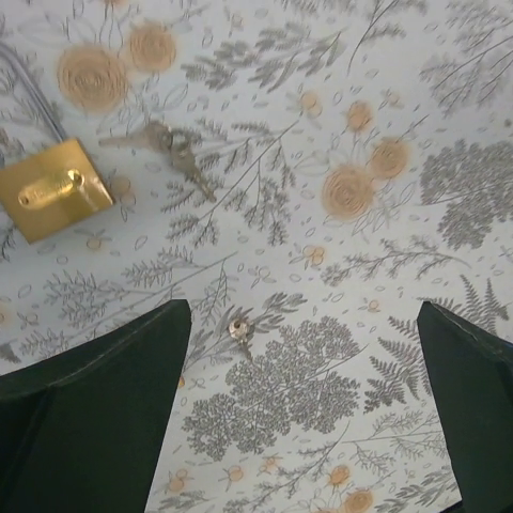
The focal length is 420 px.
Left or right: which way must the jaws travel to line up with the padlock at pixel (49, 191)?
Left.
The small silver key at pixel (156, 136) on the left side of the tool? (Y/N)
Y.
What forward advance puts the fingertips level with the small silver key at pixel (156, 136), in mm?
Roughly 152 mm.
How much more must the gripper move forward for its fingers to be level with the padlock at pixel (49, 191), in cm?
Roughly 10.8 cm.
